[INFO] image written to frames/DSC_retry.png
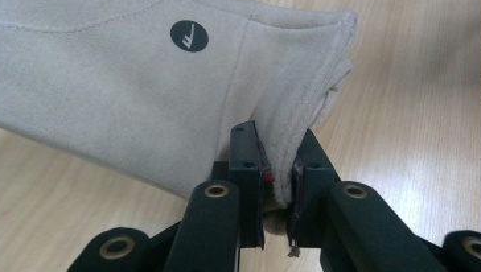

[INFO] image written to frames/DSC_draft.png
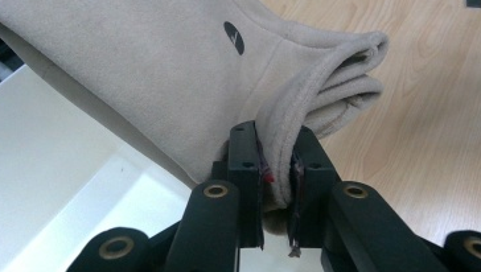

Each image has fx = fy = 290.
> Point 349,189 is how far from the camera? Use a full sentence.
The estimated depth of point 349,189 from the camera is 7.4 cm.
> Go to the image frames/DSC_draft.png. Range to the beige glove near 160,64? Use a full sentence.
Relative to the camera, the beige glove near 160,64 sits at a depth of 10.9 cm.
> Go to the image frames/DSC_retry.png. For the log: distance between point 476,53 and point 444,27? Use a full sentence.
Measured point to point, point 476,53 and point 444,27 are 4.0 cm apart.
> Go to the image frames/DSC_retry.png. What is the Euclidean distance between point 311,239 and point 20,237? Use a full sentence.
The estimated distance from point 20,237 to point 311,239 is 24.9 cm.
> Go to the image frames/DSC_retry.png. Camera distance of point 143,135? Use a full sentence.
The depth of point 143,135 is 13.5 cm.
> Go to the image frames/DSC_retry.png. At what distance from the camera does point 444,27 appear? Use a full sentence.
The distance between the lens and point 444,27 is 28.1 cm.
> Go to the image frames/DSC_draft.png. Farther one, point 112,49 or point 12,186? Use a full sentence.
For point 112,49 versus point 12,186, the deeper object is point 12,186.
